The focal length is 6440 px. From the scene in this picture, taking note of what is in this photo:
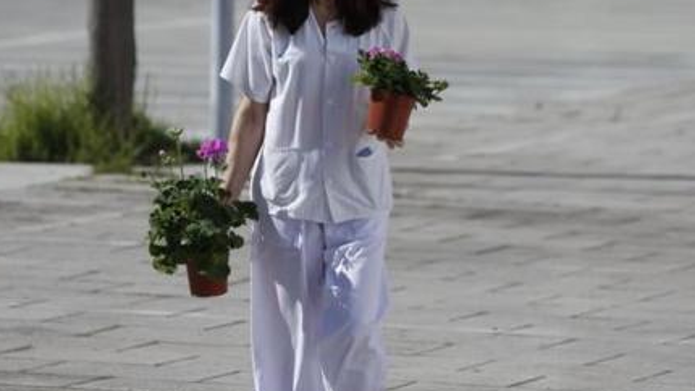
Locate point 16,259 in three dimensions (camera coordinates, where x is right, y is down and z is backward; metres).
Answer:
(-1.28, 0.25, -25.00)

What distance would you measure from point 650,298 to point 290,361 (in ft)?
20.9

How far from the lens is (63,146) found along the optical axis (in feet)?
104

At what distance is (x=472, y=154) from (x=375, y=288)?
50.2ft

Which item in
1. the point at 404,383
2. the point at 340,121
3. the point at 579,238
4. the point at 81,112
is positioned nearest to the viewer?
the point at 340,121

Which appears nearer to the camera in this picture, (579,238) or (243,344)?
(243,344)

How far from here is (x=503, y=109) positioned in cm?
3656

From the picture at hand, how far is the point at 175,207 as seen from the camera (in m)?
17.3

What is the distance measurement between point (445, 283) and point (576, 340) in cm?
250

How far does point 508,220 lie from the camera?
27.6 meters

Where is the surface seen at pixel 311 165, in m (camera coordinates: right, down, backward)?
(-0.10, -0.08, -17.02)

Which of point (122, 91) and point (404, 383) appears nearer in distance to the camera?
point (404, 383)

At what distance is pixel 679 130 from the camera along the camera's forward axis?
3410 centimetres

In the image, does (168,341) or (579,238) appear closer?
(168,341)

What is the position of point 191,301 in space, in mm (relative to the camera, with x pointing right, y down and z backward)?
(-564, 383, -23268)

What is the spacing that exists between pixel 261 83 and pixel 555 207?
11.2m

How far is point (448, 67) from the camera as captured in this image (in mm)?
41121

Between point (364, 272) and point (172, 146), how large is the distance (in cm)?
1439

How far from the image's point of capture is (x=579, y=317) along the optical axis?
893 inches

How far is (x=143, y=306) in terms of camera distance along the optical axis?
22.9m

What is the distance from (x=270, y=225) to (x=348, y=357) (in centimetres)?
49

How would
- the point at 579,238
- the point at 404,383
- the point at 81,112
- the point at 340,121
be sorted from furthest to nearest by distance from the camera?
1. the point at 81,112
2. the point at 579,238
3. the point at 404,383
4. the point at 340,121

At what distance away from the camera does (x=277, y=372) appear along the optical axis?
56.6 ft
